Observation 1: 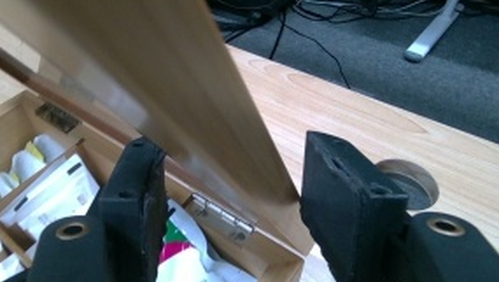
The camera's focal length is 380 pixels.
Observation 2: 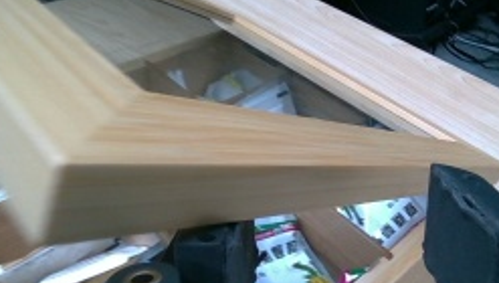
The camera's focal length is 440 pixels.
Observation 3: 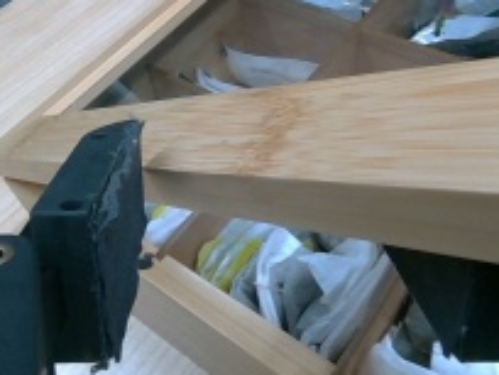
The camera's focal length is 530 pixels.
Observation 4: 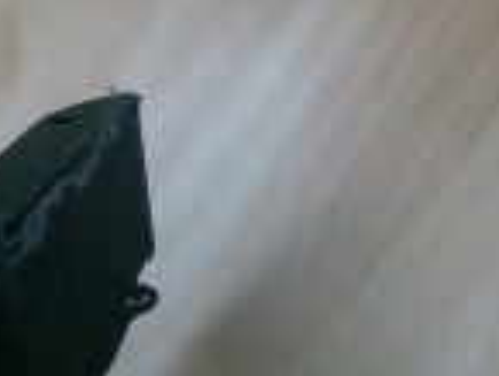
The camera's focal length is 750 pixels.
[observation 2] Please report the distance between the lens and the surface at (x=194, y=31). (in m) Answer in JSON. {"estimate_m": 0.33}
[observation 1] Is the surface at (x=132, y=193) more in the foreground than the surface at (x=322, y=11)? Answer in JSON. {"estimate": true}
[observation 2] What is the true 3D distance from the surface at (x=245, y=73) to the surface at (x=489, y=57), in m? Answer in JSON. {"estimate_m": 1.75}
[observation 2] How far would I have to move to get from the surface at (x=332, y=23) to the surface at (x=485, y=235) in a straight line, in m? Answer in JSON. {"estimate_m": 0.49}
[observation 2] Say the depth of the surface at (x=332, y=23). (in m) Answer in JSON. {"estimate_m": 0.53}
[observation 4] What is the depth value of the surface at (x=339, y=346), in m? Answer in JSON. {"estimate_m": 0.11}
